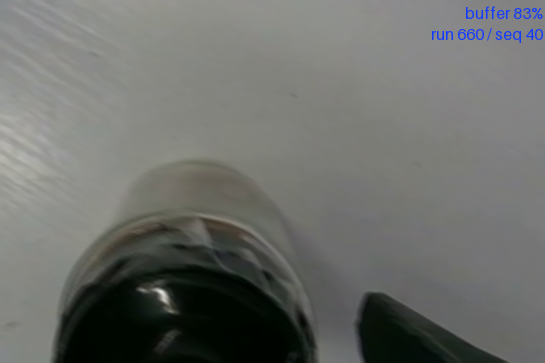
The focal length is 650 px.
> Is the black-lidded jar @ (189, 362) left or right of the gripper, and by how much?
5 millimeters to the right
